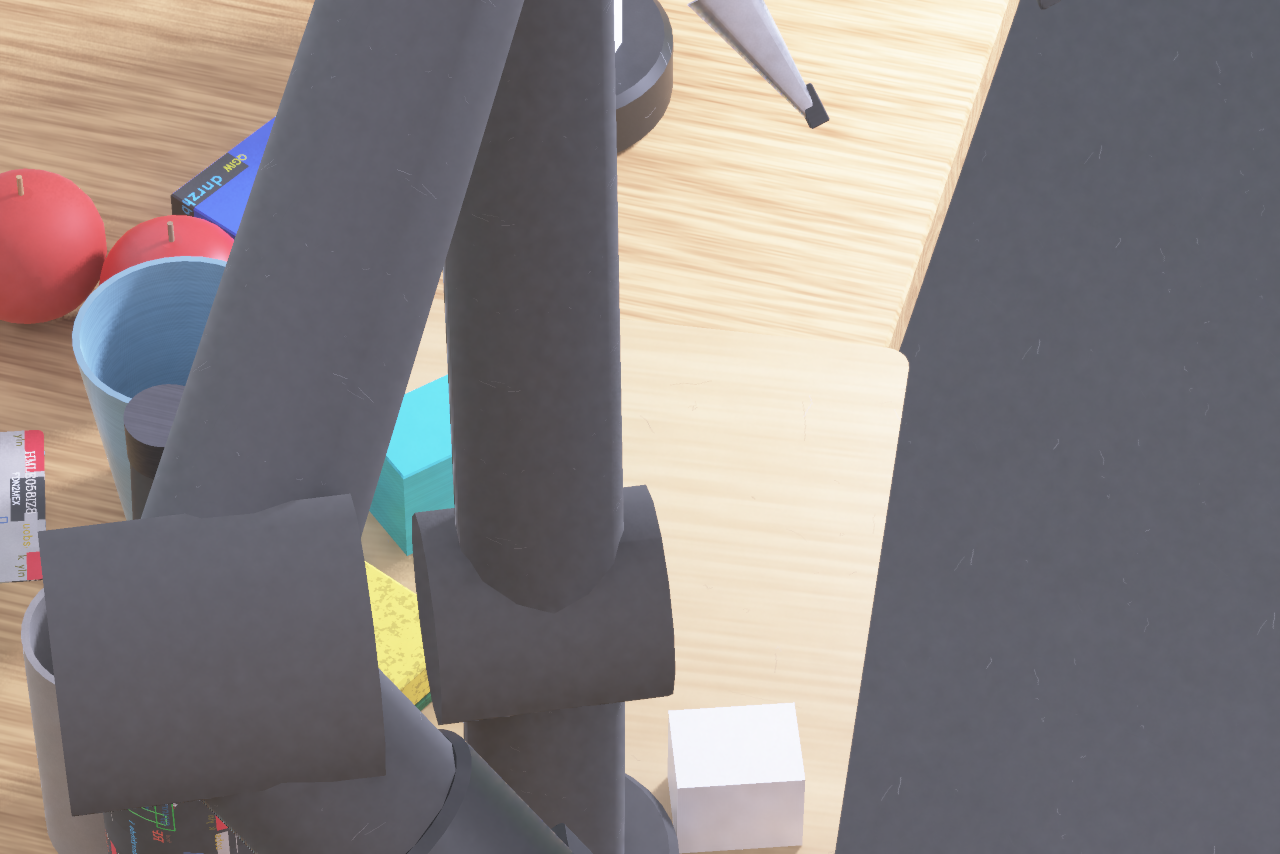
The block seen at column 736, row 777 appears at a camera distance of 1.9 meters.
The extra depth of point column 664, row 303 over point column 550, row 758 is 0.3 meters.
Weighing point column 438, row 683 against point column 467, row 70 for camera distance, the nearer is point column 467, row 70.
